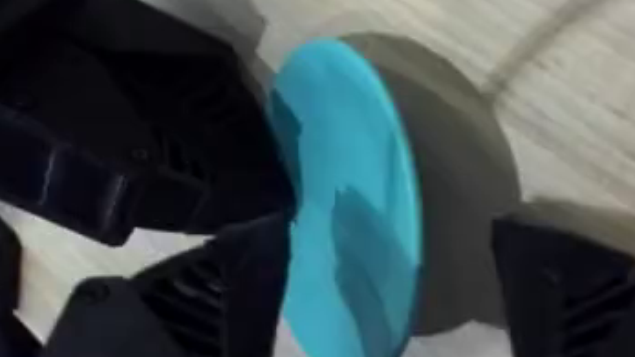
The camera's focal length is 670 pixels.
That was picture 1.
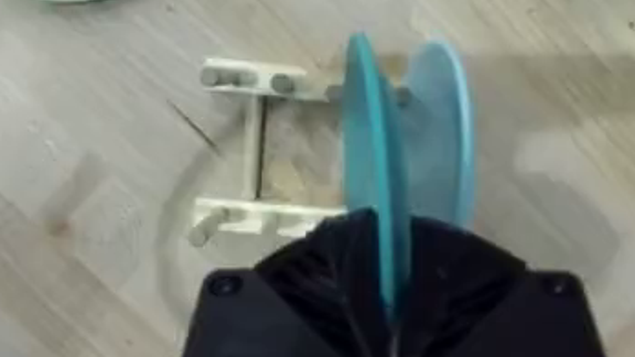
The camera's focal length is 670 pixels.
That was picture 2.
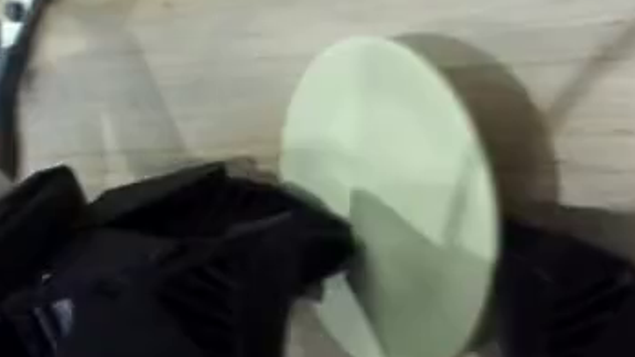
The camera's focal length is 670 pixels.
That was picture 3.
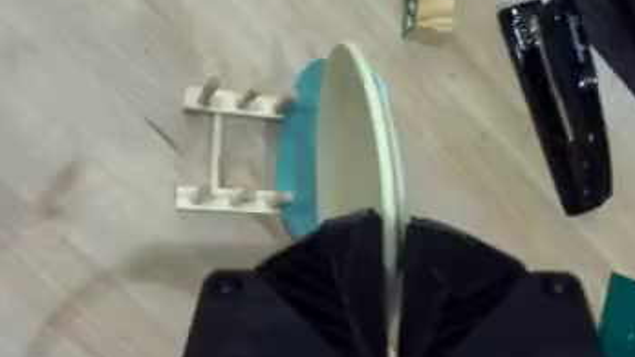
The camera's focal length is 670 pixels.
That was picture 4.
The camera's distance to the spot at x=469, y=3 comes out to 21.4in.
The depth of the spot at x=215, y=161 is 18.5in.
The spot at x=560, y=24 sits 19.6in from the camera.
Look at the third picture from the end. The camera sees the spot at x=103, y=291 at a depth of 13.9in.
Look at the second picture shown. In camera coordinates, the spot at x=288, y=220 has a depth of 13.2in.
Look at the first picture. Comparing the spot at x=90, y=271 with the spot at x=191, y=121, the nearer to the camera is the spot at x=191, y=121.
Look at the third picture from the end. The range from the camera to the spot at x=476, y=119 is 13.3in.
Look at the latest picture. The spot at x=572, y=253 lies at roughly 21.5in from the camera.
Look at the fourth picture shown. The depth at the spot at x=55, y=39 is 18.1in.
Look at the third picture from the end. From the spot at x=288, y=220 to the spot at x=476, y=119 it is 4.3in.
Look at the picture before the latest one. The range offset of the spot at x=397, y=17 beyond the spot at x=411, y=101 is 1.3in.
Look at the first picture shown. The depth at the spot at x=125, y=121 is 8.3in.
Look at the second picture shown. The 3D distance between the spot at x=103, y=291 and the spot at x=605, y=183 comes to 10.4in.
